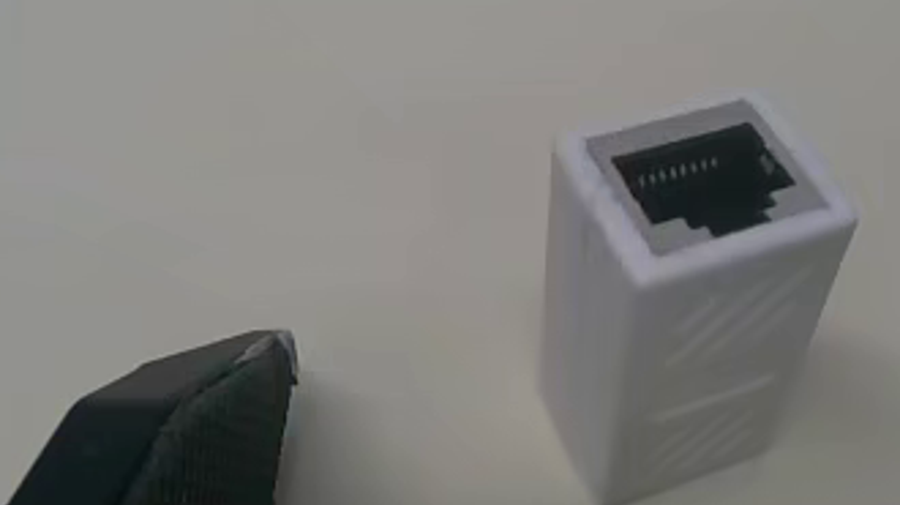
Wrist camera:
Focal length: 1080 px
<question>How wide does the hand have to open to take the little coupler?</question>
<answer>25 millimeters or so.</answer>
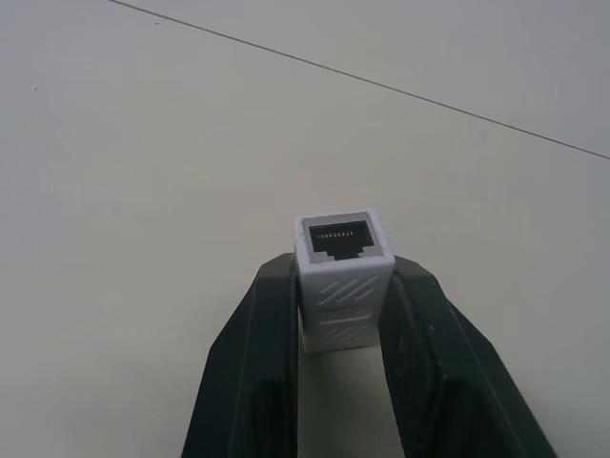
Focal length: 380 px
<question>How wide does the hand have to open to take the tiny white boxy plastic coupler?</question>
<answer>19 millimeters or so.</answer>
